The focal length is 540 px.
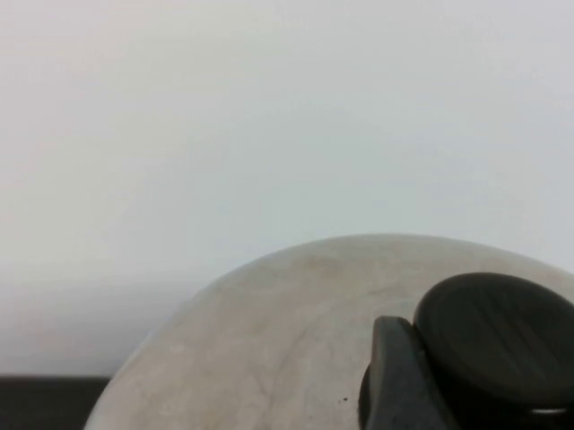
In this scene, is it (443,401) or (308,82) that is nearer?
(443,401)

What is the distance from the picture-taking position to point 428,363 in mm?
92

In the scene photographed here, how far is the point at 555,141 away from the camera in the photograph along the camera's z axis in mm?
435

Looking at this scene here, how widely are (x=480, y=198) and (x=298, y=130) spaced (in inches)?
6.78

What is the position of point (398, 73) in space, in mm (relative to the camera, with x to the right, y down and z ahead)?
(79, -103, 376)

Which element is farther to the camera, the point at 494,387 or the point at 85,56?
the point at 85,56

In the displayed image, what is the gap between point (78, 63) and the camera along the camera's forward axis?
32.8 centimetres

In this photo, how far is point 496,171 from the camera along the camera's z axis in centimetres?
43.8

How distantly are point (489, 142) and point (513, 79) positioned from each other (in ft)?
0.163

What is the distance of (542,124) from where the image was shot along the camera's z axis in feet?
1.389

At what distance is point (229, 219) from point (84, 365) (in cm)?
17.4

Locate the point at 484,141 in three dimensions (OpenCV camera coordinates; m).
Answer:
(0.155, -0.063, 0.420)

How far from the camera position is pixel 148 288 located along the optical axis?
420 mm

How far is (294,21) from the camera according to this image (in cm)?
34.3

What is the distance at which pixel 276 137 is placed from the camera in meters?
0.380

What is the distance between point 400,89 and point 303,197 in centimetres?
10.4

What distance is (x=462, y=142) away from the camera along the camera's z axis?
1.366ft

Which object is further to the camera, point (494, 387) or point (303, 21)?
point (303, 21)

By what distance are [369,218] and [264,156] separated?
0.105m

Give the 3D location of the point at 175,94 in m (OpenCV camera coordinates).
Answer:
(-0.070, -0.083, 0.350)

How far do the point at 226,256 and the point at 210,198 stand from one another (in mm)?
53
